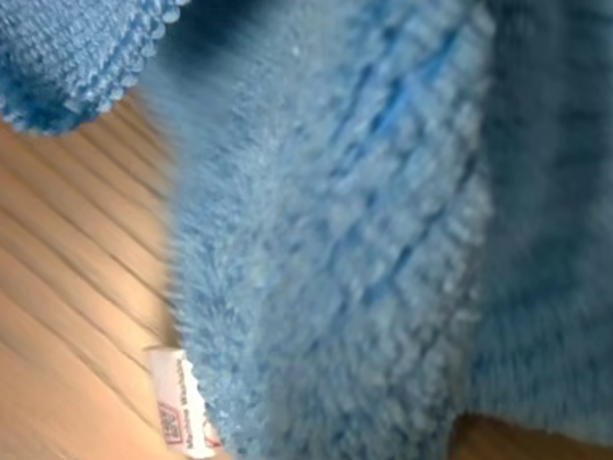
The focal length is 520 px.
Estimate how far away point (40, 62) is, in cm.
8.8
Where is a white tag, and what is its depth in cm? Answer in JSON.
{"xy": [179, 400], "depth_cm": 11.8}
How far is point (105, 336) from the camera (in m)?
0.117
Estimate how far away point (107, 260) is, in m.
0.112
